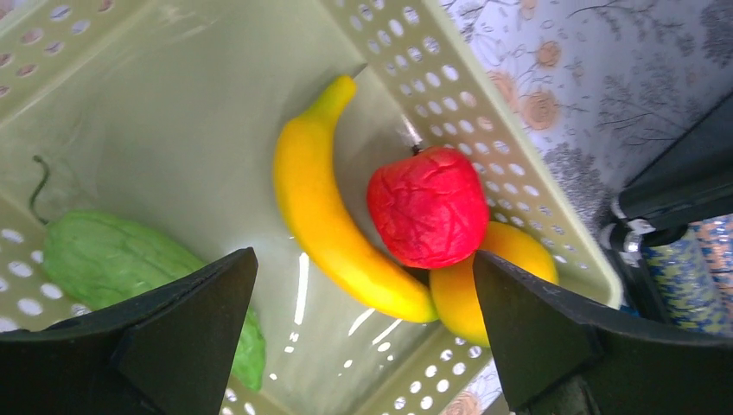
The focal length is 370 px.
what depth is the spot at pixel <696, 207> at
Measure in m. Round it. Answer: 0.20
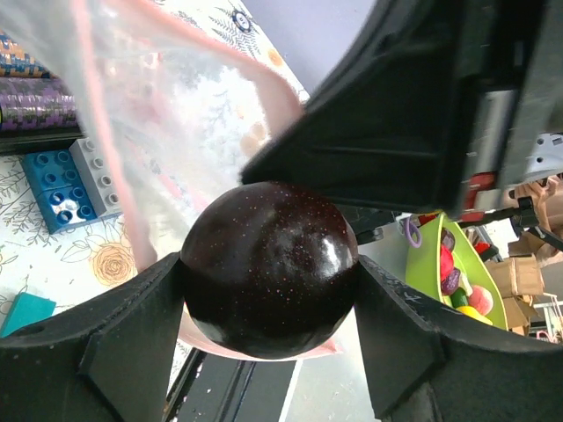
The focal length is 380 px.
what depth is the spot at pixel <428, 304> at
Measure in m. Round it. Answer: 0.09
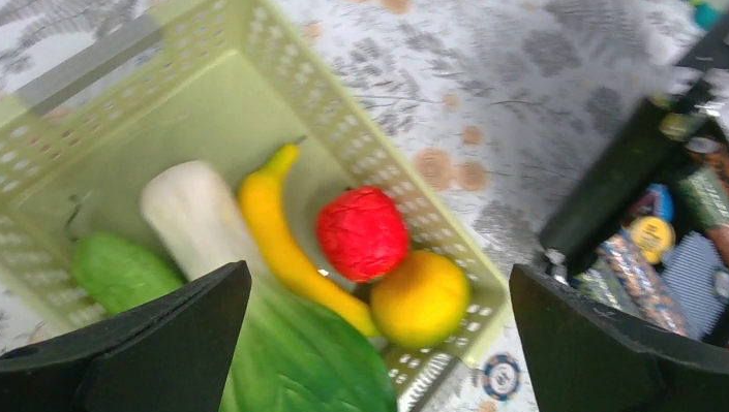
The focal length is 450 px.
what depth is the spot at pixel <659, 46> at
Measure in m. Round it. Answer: 0.52
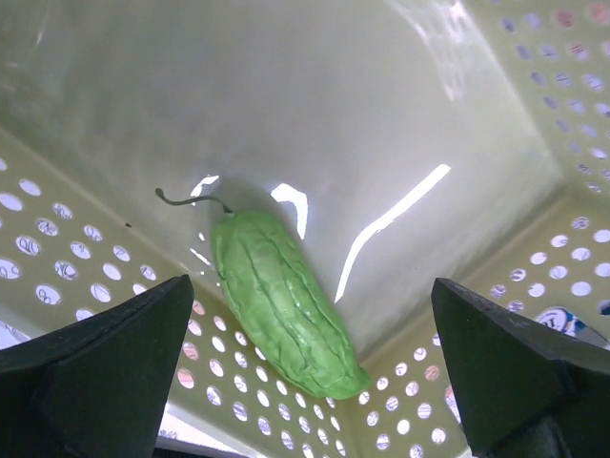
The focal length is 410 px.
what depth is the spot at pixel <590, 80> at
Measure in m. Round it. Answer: 0.16
